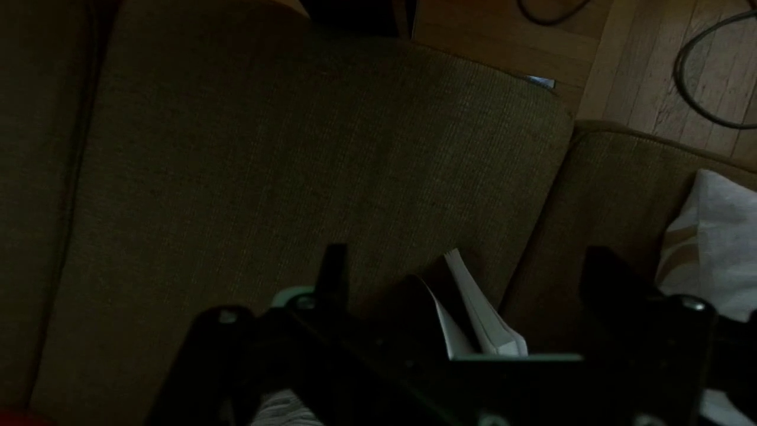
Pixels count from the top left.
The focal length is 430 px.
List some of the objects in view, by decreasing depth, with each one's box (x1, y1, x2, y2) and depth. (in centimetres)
- black cable: [673, 0, 757, 130]; 82.6 cm
- brown couch: [0, 0, 757, 425]; 49.6 cm
- white pillow: [656, 170, 757, 426]; 38.2 cm
- open book: [426, 249, 528, 360]; 26.7 cm

